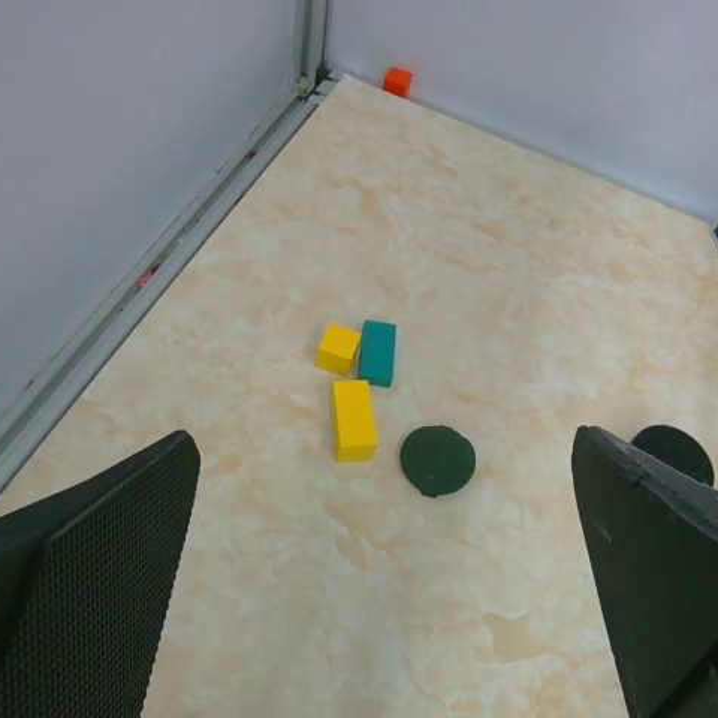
(1) Let's figure out how wide the dark green round disc is.
a. 2 cm
b. 1 cm
c. 5 cm
Solution: c. 5 cm
(2) Report the depth value at the teal block.
a. 22 cm
b. 47 cm
Solution: b. 47 cm
(3) What is the distance between the dark green round disc at (x=437, y=452) and the teal block at (x=376, y=367), measured point to point?
a. 4 cm
b. 2 cm
c. 8 cm
Solution: c. 8 cm
